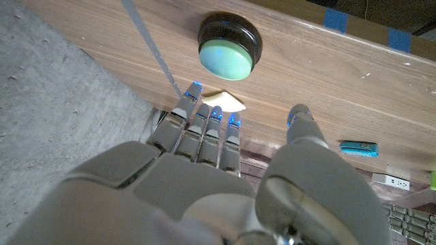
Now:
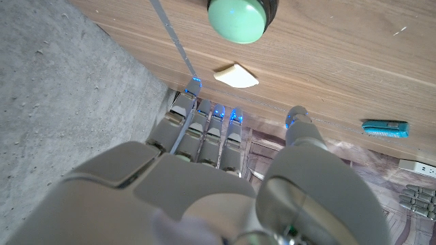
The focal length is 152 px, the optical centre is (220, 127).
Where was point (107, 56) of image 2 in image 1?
[89, 79]
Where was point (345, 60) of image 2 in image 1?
[322, 94]
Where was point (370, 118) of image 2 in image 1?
[345, 139]
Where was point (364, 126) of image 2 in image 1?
[341, 147]
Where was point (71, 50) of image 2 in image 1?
[50, 74]
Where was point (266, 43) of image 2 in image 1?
[252, 76]
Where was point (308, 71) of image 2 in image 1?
[290, 100]
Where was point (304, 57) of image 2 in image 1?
[287, 89]
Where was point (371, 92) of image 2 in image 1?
[345, 119]
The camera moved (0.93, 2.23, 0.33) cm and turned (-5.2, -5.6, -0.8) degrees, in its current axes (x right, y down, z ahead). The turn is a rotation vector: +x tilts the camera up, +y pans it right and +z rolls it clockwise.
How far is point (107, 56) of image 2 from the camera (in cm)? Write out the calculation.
Same point in image 1: (89, 79)
Lens distortion: small, but non-square pixels can throw off triangulation
Estimated depth ≈ 44.0 cm
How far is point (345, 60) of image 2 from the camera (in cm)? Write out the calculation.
Same point in image 1: (322, 94)
Lens distortion: small, but non-square pixels can throw off triangulation
Estimated depth ≈ 23.5 cm
